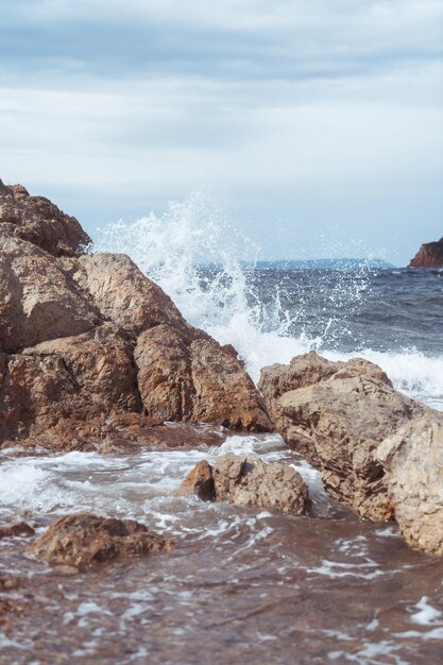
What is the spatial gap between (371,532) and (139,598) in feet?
5.57

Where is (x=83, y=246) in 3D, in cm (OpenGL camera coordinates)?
(-166, 103, -977)

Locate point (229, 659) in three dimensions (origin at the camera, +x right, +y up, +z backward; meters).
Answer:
(0.03, -1.26, -3.15)

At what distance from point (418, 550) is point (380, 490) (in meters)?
0.65

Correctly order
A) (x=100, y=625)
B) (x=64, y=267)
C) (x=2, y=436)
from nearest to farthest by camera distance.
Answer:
(x=100, y=625) < (x=2, y=436) < (x=64, y=267)

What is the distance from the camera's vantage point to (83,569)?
4043mm

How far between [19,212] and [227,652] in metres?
6.30

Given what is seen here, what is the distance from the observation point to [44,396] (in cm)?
693

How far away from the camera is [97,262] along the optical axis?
828cm

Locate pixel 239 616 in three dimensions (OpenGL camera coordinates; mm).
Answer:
(78, -1232, -3533)

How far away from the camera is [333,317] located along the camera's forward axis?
20734 mm

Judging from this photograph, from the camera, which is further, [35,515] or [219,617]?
[35,515]

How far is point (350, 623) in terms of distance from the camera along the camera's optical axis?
3.48m

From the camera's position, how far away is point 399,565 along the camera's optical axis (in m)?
4.26

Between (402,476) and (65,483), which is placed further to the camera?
(65,483)

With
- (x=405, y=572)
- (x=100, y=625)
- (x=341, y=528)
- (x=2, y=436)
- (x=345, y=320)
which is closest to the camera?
(x=100, y=625)

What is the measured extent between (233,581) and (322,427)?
1705 millimetres

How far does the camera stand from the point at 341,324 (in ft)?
63.6

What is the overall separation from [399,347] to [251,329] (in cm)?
542

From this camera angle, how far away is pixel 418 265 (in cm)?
6494

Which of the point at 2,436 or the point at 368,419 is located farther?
the point at 2,436

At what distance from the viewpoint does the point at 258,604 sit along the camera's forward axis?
3.66 metres

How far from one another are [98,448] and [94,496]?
51.4 inches
